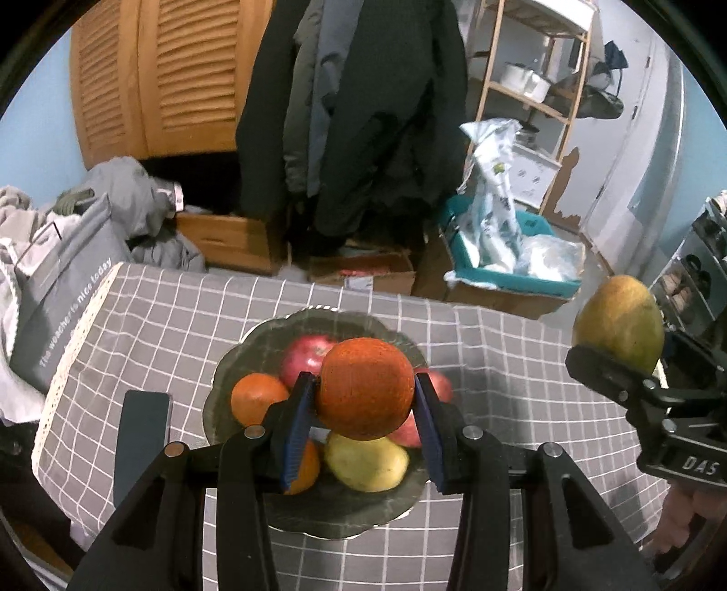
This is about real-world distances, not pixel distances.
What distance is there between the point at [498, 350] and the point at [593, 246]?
72.6 inches

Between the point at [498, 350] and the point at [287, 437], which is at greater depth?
the point at [498, 350]

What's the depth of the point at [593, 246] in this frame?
55.7 inches

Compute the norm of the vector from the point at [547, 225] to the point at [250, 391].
33.0 inches

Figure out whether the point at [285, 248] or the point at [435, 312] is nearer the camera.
the point at [435, 312]

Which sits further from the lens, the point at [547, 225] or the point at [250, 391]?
the point at [547, 225]

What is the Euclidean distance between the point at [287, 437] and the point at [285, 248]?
34.2 inches

